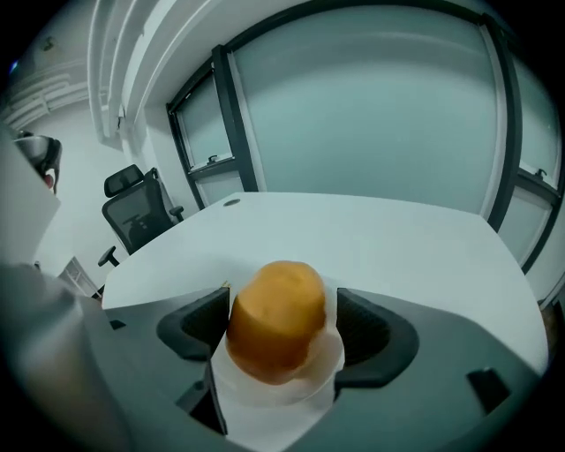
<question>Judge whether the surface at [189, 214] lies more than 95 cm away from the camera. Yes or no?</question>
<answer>Yes</answer>
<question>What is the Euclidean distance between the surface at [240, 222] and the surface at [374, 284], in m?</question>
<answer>0.317 m</answer>
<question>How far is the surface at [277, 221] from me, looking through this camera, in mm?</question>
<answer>315 mm</answer>
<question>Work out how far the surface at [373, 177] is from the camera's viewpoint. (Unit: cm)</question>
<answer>63.6 cm</answer>
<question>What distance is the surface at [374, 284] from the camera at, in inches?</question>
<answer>5.5 in</answer>
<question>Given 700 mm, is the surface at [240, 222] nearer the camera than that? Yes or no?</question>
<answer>Yes</answer>
